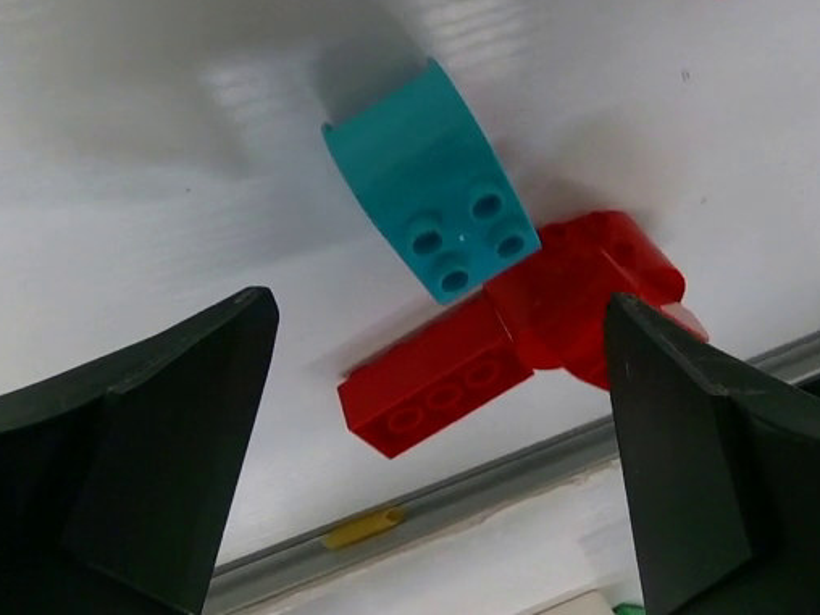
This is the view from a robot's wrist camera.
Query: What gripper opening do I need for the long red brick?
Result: Around 37mm across.
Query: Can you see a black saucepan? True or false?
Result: false
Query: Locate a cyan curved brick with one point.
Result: (423, 171)
